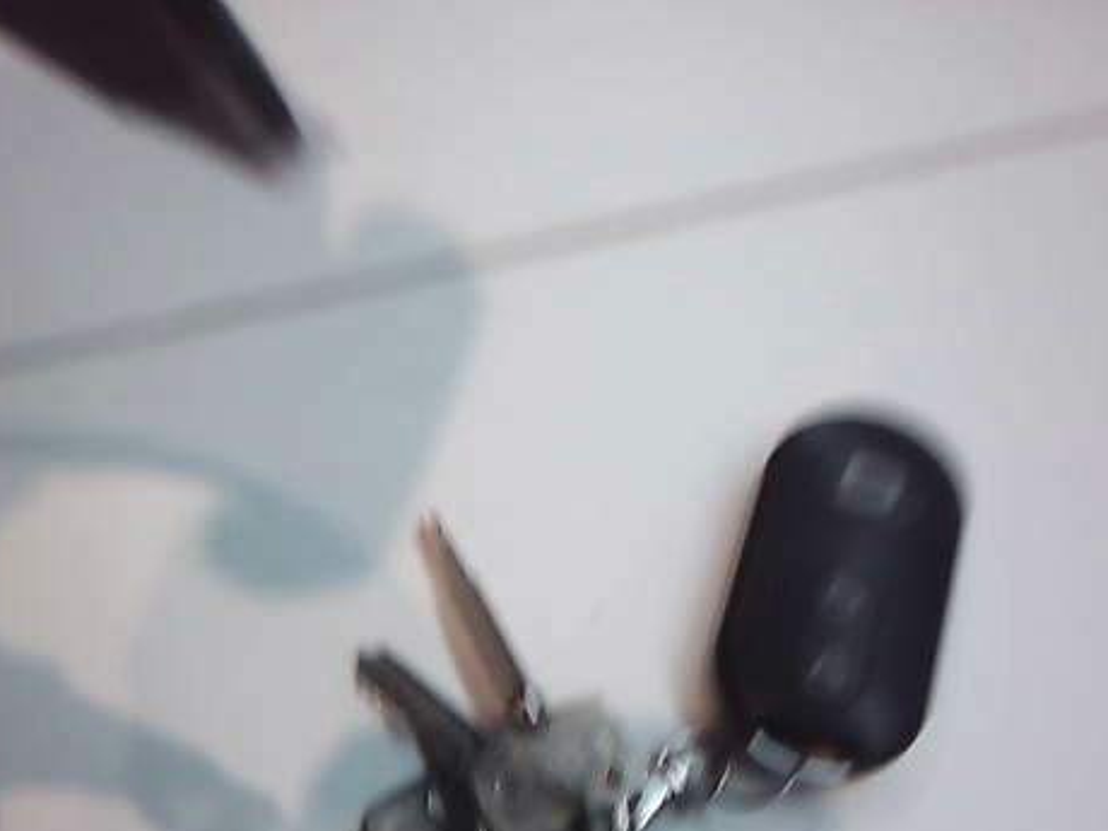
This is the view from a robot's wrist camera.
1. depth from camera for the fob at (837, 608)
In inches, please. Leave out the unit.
7
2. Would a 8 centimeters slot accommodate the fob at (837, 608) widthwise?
Yes
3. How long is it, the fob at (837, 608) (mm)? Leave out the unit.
65
